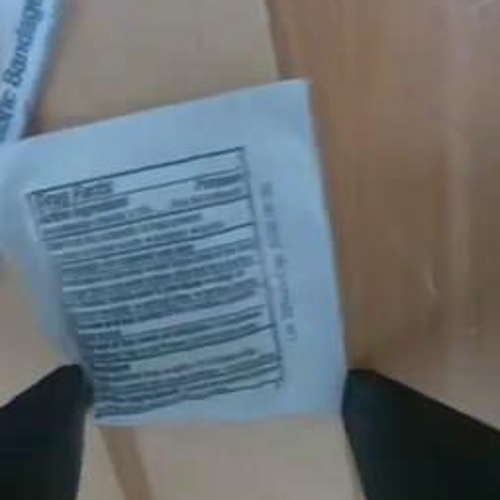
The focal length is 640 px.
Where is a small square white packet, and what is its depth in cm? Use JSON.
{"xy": [177, 263], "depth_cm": 9.3}
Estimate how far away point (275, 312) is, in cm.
9.4
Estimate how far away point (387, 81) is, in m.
0.080
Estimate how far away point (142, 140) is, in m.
0.087
